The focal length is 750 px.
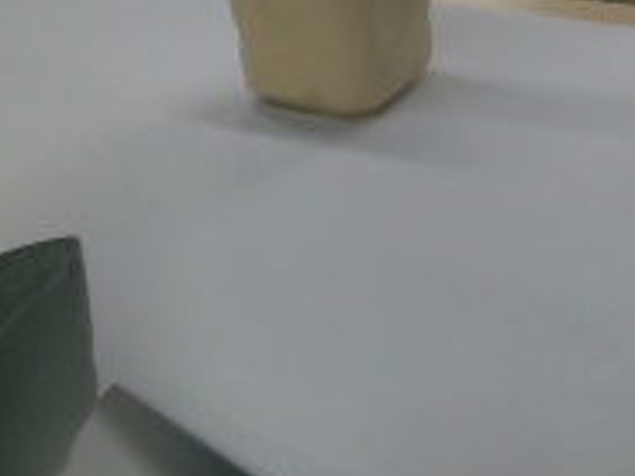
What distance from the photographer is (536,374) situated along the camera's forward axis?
0.214 meters

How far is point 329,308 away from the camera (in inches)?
9.82

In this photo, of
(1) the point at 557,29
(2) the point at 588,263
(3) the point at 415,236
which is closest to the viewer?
(2) the point at 588,263

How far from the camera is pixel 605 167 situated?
0.983 feet

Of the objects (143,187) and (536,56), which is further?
(536,56)

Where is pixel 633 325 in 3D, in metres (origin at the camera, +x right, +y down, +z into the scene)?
(0.097, 0.027, 0.224)

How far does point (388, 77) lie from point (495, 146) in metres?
0.066

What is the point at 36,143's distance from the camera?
0.379 meters

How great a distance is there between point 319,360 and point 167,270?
0.251 ft

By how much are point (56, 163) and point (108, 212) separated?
60 millimetres

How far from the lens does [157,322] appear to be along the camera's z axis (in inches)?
10.00

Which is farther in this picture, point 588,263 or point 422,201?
point 422,201

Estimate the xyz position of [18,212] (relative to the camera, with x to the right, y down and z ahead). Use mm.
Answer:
(-123, -11, 324)

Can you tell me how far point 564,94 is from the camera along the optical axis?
36.0 centimetres

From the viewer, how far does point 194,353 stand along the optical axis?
0.784ft

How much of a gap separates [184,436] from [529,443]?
0.296 ft

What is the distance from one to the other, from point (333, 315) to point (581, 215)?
0.341ft

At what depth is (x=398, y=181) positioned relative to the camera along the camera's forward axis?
0.310 meters

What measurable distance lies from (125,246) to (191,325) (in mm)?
59

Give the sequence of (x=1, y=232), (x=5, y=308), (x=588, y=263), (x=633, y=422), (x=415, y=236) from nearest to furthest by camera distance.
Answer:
(x=5, y=308) → (x=633, y=422) → (x=588, y=263) → (x=415, y=236) → (x=1, y=232)

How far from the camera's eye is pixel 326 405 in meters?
0.215

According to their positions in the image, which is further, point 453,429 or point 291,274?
point 291,274

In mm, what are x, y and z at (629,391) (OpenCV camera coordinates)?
(87, 43, 204)
